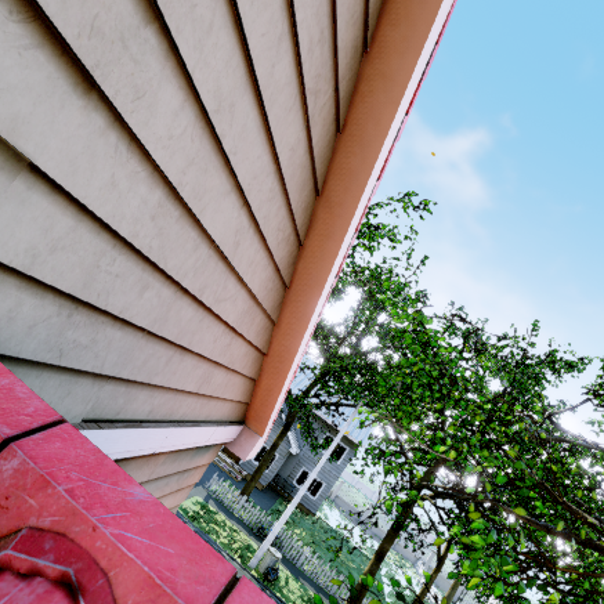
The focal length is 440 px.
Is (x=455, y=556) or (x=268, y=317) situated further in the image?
(x=455, y=556)

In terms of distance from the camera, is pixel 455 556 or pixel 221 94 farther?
pixel 455 556

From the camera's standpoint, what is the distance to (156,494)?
11.8 feet

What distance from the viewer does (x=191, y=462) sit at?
397 centimetres

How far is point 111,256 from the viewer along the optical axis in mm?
1506

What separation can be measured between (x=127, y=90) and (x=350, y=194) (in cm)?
174

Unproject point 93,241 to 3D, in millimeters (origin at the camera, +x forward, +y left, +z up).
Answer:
(1395, 661, 190)

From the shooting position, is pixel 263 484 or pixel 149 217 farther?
pixel 263 484

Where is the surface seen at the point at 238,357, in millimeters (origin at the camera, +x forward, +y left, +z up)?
(3362, 491, -427)

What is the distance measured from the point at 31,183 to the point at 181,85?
54cm

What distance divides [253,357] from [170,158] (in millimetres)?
2460

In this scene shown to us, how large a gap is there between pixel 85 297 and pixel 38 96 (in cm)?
68

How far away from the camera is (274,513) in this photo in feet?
86.7

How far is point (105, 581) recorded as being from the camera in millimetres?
757

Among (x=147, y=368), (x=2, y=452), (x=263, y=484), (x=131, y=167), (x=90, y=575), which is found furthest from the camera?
(x=263, y=484)

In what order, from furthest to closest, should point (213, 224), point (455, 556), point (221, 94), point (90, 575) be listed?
point (455, 556) → point (213, 224) → point (221, 94) → point (90, 575)

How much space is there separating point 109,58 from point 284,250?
1.86 meters

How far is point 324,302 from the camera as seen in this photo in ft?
11.6

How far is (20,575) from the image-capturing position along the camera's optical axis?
0.74 metres

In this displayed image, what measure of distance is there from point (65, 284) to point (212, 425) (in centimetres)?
257

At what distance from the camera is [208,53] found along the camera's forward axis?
1362 millimetres

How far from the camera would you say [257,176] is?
205 centimetres

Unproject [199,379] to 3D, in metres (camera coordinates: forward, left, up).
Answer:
(2.91, 0.68, -0.52)
